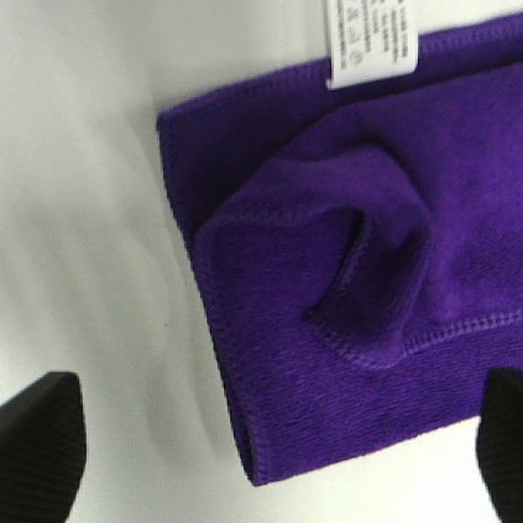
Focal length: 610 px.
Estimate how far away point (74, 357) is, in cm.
18.6
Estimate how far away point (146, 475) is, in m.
0.199
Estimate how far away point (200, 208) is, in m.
0.183
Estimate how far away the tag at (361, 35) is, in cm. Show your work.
True span: about 2.8 cm
Edges: (327, 37), (416, 34)
Span in the image = sqrt((416 - 327)^2 + (37 - 34)^2) = 89 px
Depth = focal length * true span / span in the image = 610 * 2.8 / 89 = 19.2 cm
